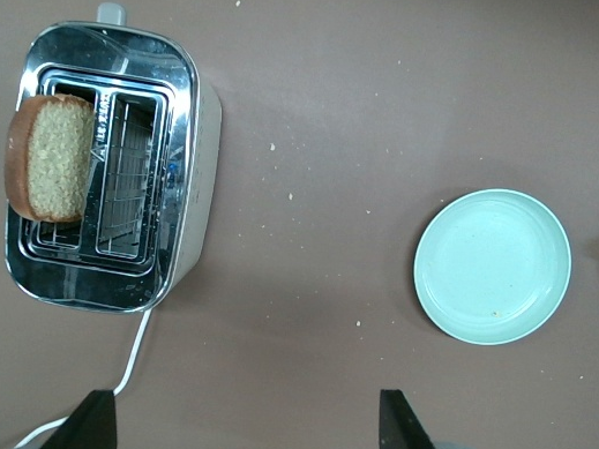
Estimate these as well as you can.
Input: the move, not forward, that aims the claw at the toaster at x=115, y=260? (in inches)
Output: left 5.2in, then up 0.6in
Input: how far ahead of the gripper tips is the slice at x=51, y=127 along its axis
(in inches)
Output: ~7.9in
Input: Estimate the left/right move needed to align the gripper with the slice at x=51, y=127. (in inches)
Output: left 6.7in
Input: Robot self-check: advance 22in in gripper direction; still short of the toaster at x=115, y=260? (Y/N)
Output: N
